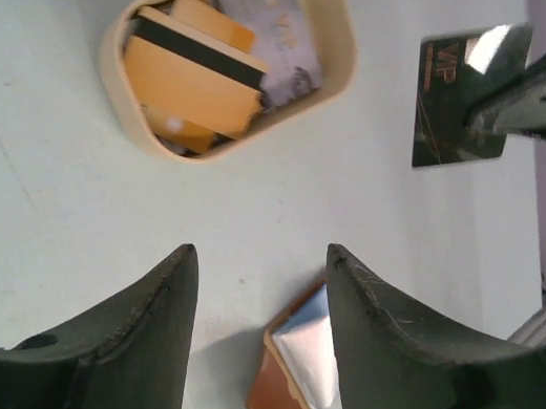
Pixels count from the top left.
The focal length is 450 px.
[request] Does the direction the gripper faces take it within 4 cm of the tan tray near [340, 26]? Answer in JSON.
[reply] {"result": false}
